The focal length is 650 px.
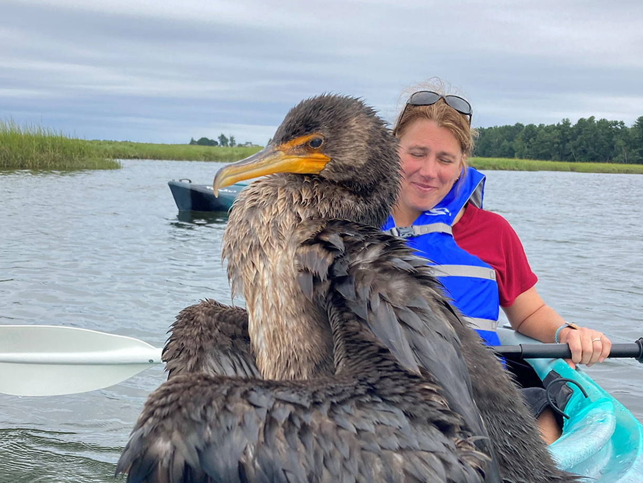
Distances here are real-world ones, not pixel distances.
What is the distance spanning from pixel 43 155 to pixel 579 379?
2140cm

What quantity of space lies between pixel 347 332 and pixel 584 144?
67.2 m

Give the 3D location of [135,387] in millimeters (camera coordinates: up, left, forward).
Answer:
(-1161, 1484, 5181)

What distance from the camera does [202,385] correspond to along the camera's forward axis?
1.64 m

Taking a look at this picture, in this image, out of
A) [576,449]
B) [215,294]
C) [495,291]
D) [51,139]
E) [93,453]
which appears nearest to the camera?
[576,449]

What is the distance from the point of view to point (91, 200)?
16.0m

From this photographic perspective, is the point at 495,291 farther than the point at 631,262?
No

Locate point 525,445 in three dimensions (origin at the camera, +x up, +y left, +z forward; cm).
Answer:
(-64, -64, 206)

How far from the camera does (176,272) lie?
8.93 metres

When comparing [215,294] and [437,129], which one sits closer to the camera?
[437,129]

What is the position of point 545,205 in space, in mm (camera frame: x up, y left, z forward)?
(1170, -7222, 21019)

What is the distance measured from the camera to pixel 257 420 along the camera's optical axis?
1.57 metres

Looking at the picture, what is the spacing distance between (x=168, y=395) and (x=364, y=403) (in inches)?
19.3

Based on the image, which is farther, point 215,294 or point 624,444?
point 215,294

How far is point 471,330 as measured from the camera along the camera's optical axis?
2.12m

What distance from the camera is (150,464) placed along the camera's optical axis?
61.8 inches

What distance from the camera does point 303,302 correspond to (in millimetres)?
1962

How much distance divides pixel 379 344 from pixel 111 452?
292 cm

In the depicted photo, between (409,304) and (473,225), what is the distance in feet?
5.39

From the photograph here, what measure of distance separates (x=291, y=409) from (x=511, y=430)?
83cm

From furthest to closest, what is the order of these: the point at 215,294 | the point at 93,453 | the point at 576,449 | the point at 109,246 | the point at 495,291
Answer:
the point at 109,246, the point at 215,294, the point at 93,453, the point at 495,291, the point at 576,449

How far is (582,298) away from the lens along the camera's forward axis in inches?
328

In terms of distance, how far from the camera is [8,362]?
468 cm
